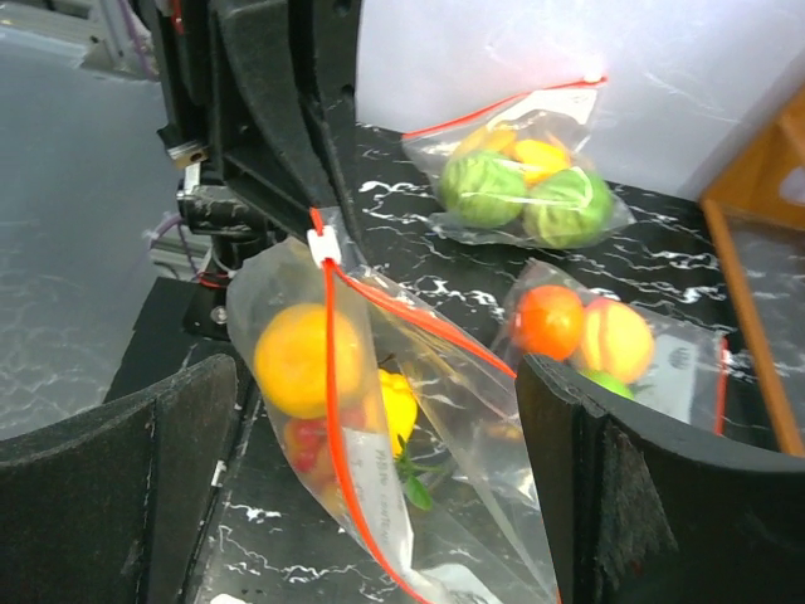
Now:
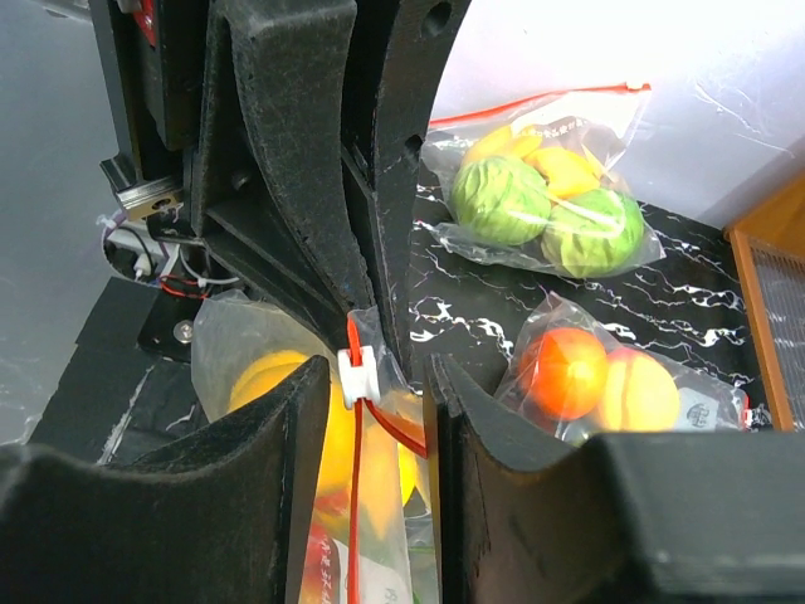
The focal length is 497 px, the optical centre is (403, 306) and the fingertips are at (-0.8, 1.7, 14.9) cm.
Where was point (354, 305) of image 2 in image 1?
[320, 203]
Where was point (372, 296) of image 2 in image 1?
[335, 199]
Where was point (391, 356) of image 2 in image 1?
[355, 245]
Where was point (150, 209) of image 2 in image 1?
[189, 160]
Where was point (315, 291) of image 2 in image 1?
[297, 202]
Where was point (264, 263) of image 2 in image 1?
[265, 190]
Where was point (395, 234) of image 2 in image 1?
[344, 152]
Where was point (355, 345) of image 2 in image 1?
[319, 223]
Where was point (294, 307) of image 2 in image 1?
[288, 224]
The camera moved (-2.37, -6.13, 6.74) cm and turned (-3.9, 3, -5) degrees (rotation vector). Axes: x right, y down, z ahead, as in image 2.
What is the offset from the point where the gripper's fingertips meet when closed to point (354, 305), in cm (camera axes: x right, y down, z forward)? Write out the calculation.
Match in image 1: (320, 203)
Lens distortion: small
With the camera's turn undone = (320, 203) rotated by (3.9, -3, 5) degrees = (302, 158)
Disparity in y = 158 - 305 = -147 px
Pixels from centre = 158 - 306 = -148 px
Depth = (focal length × move down - pixels from centre × move ahead) / disparity = (497 × (-6.13) - (-148) × 6.74) / (-147) = (-3046.61 - (-997.52)) / (-147) = -2049.09 / (-147) = 13.9 cm
Right of the camera = (x - centre x) × depth / focal length = (354 - 403) × 13.9 / 497 = -1.4 cm
Down from the camera = (y - centre y) × depth / focal length = (305 - 306) × 13.9 / 497 = 0.0 cm
From the fingertips = (right, down, depth) - fingertips = (-1.4, 0.0, 13.9) - (-0.8, 1.7, 14.9) = (-0.6, -1.7, -1.0) cm
Is that point where the fingertips would close? no
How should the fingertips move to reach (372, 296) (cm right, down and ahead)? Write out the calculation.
Match in image 1: (335, 199)
Lens distortion: small
With the camera's turn undone = (335, 199) rotated by (3.9, -3, 5) degrees = (318, 155)
Disparity in y = 155 - 296 = -141 px
Pixels from centre = 155 - 306 = -151 px
Depth = (focal length × move down - pixels from centre × move ahead) / disparity = (497 × (-6.13) - (-151) × 6.74) / (-141) = (-3046.61 - (-1017.74)) / (-141) = -2028.87 / (-141) = 14.4 cm
Right of the camera = (x - centre x) × depth / focal length = (372 - 403) × 14.4 / 497 = -0.9 cm
Down from the camera = (y - centre y) × depth / focal length = (296 - 306) × 14.4 / 497 = -0.3 cm
From the fingertips = (right, down, depth) - fingertips = (-0.9, -0.3, 14.4) - (-0.8, 1.7, 14.9) = (-0.1, -2.0, -0.5) cm
Is that point where the fingertips would close? maybe
